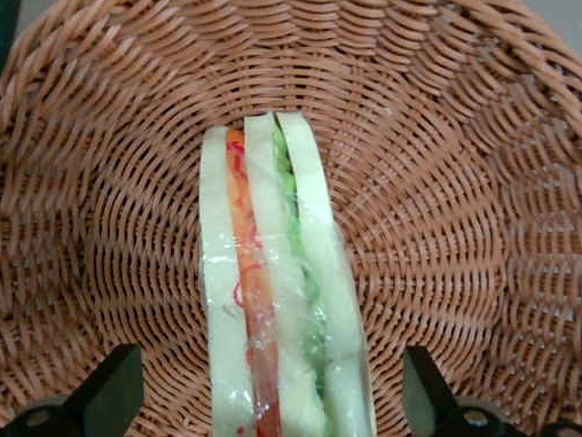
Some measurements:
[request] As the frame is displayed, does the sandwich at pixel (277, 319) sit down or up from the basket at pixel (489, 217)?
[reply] down
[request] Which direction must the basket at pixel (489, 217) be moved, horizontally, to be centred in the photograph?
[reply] left
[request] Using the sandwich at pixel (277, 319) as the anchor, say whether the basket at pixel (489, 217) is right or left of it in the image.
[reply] right
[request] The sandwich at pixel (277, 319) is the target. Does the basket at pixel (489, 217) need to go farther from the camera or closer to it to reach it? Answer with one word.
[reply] closer
